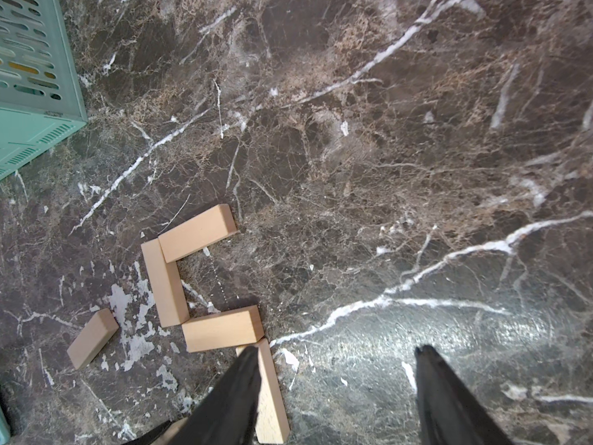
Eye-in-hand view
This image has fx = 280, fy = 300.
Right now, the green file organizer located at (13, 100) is 0.410 m from the gripper tips.
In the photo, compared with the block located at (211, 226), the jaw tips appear lower.
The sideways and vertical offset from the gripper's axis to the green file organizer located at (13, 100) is 0.334 m to the left and 0.049 m up.
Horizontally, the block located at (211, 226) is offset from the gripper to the left.
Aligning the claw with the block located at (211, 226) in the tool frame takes 0.125 m to the left and 0.052 m down.
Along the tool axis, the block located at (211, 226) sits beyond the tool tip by 0.171 m.
